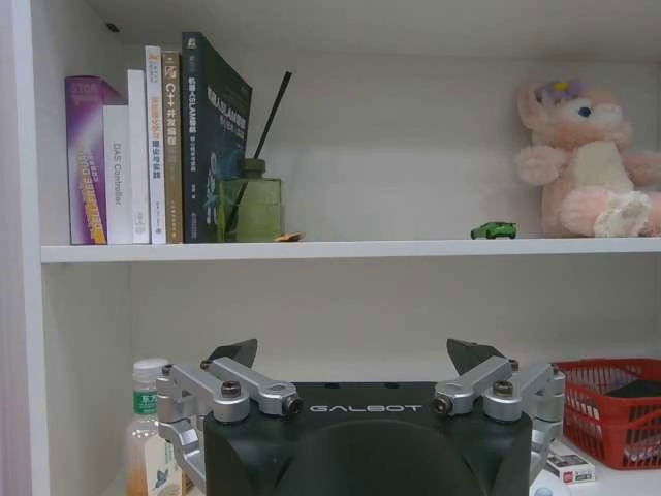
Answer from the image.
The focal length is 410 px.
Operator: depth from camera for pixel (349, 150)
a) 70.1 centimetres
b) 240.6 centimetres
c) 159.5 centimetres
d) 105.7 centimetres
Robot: a) 70.1 centimetres
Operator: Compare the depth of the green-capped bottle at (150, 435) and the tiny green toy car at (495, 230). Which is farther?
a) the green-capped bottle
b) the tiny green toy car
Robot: b) the tiny green toy car
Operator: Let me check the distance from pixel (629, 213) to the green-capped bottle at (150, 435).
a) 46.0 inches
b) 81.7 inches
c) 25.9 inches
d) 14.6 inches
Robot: c) 25.9 inches
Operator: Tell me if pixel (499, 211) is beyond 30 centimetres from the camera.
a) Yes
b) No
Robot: a) Yes
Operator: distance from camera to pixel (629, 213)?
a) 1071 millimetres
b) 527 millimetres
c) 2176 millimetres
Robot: b) 527 millimetres
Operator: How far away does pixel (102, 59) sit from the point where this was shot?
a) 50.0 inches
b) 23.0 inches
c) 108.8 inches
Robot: b) 23.0 inches
